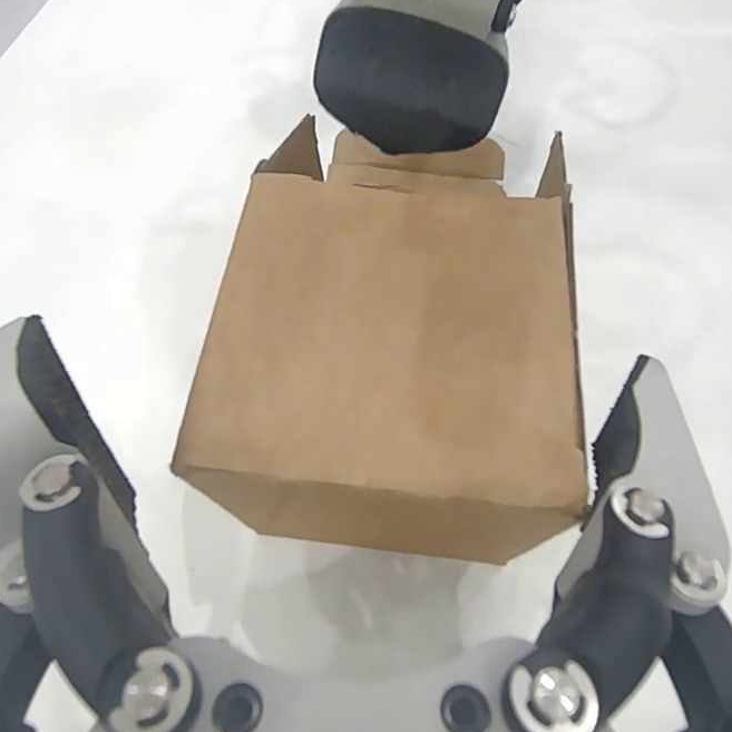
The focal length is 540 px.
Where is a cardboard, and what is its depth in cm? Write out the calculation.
Location: (388, 377)
Opposite edges: (209, 325), (576, 355)
Span in the image = √((576 − 209)² + (355 − 325)²) = 368 px
Actual span ≈ 7.8 cm
Depth = focal length × actual span / span in the image = 540 × 7.8 / 368 = 11.4 cm
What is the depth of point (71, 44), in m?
0.31
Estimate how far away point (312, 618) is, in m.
0.16
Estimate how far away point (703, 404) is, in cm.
19.0
